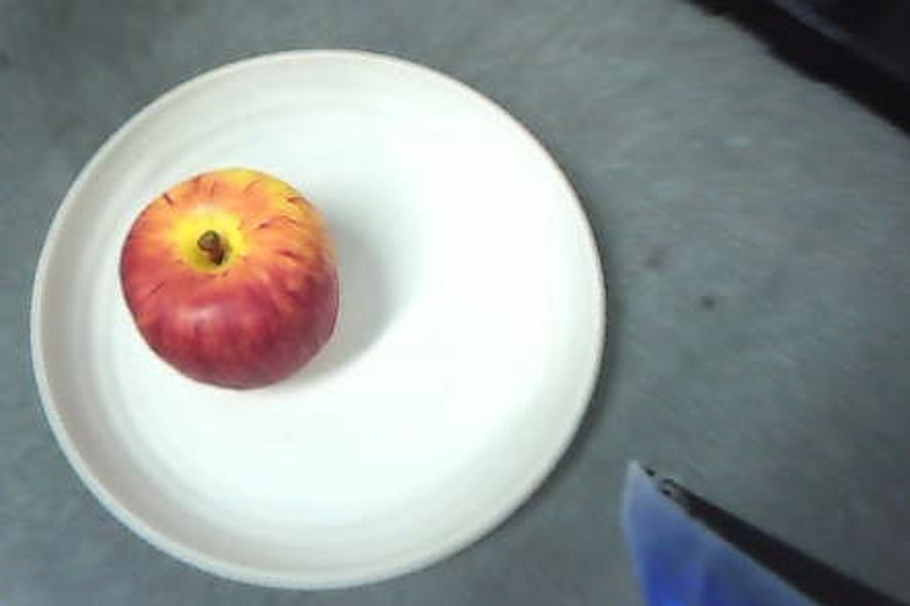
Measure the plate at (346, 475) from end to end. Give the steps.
Real size ~ 20.4 cm
Edge pixels: (31, 319), (602, 319)
Apparent size = 602 - 31 = 571 px
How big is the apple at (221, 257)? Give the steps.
Real size ~ 7.2 cm
Edge pixels: (184, 181), (283, 380)
Apparent size = sqrt((283 - 184)**2 + (380 - 181)**2) = 222 px
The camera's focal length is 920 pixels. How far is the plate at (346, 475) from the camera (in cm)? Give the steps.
Distance = focal length * real size / apparent size = 920 * 20.4 / 571 = 32.9 cm
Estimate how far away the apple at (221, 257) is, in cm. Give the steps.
Distance = focal length * real size / apparent size = 920 * 7.2 / 222 = 29.8 cm
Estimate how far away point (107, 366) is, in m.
0.349
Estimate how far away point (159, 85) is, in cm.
38.7
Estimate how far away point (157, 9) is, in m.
0.398
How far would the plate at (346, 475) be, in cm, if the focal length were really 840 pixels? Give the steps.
Distance = focal length * real size / apparent size = 840 * 20.4 / 571 = 30.0 cm
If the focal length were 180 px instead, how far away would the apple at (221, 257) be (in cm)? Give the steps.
Distance = focal length * real size / apparent size = 180 * 7.2 / 222 = 5.8 cm
